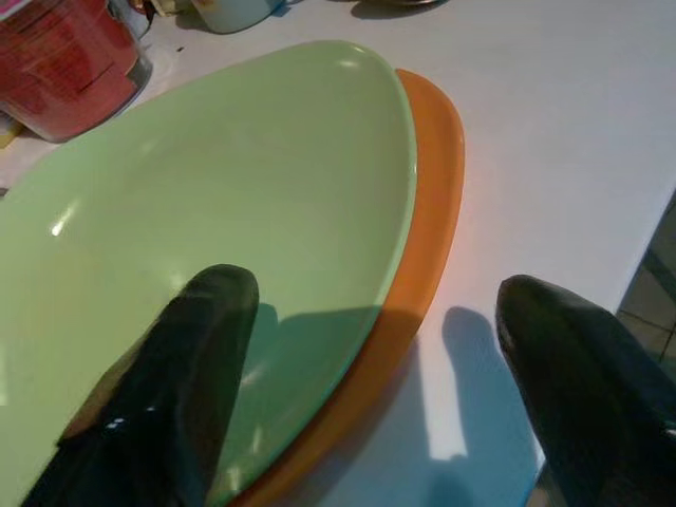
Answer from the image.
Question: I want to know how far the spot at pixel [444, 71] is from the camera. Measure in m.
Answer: 0.212 m or so.

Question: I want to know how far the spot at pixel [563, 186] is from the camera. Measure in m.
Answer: 0.156 m or so.

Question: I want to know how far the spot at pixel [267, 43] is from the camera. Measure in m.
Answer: 0.302 m or so.

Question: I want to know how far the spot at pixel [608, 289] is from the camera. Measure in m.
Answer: 0.134 m or so.

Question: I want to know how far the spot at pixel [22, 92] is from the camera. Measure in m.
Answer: 0.291 m or so.

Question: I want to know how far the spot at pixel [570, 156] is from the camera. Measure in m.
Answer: 0.161 m or so.

